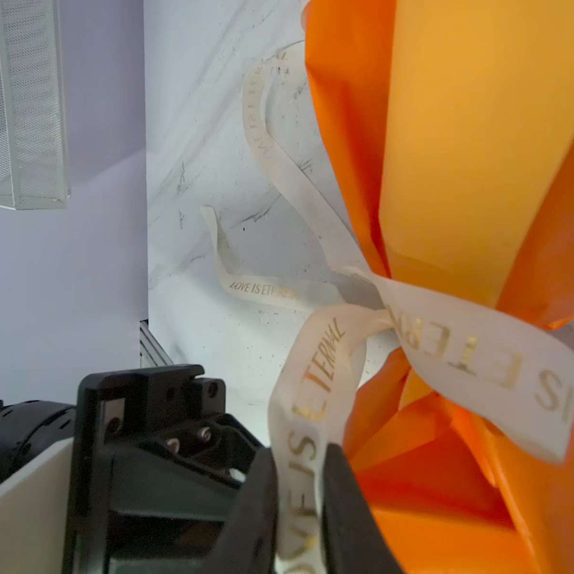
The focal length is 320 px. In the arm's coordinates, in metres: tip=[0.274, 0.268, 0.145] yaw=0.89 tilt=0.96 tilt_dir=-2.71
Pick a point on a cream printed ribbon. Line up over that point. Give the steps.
Cream printed ribbon: at (488, 359)
Going straight down, the gripper lands at: (405, 402)
Error right in the picture ≈ 0.037 m
Error up in the picture ≈ 0.032 m
Picture right, in the arm's axes = (cos(yaw), sin(yaw)) = (cos(0.89), sin(0.89)) = (0.629, 0.777)
Picture up, in the arm's axes = (-sin(yaw), cos(yaw)) = (-0.777, 0.629)
Move = error right × picture right + error up × picture up = 0.037 × (0.629, 0.777) + 0.032 × (-0.777, 0.629) = (-0.002, 0.049) m
Target = tip + move = (0.274, 0.268) + (-0.002, 0.049) = (0.272, 0.317) m
Length of the move = √((-0.002)² + 0.049²) = 0.049 m
Lined up already (within 0.02 m)? 0.049 ≥ 0.02, so no
